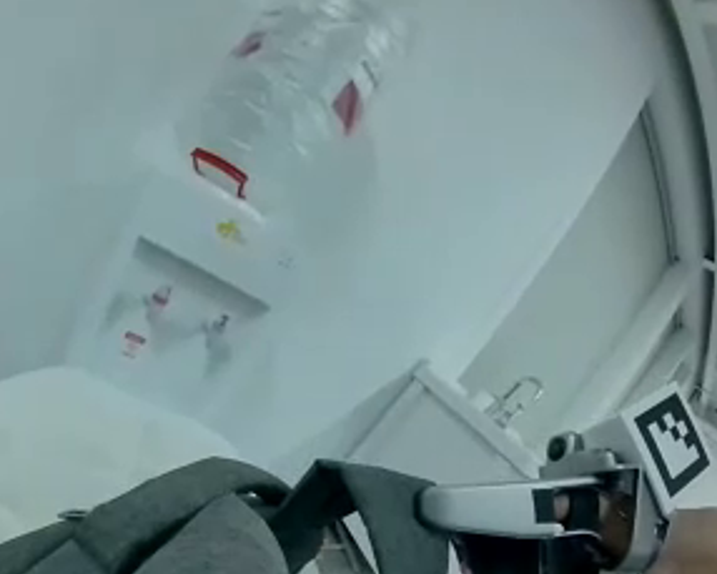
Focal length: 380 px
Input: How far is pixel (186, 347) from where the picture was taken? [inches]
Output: 24.2 in
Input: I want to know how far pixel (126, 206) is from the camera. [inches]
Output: 30.2 in
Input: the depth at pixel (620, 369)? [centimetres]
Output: 259.3 cm
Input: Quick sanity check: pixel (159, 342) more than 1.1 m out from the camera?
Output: no
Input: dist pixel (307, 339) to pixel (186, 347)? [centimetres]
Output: 51.0 cm
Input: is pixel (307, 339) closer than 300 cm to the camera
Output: yes
